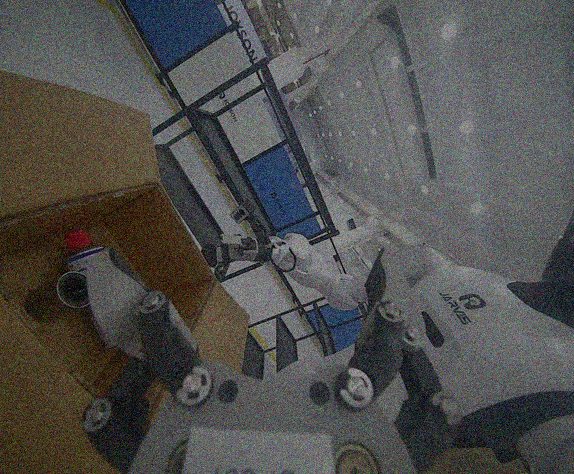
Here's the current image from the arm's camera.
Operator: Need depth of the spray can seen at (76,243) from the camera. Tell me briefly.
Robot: That's 0.29 m.
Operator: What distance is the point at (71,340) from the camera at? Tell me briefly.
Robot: Looks like 0.29 m.
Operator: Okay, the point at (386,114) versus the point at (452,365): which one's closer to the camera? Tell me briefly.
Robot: the point at (452,365)
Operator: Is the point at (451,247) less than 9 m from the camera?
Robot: yes
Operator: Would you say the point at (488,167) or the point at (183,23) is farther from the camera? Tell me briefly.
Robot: The point at (488,167), by depth.
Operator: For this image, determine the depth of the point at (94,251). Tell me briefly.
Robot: It's about 0.30 m away.
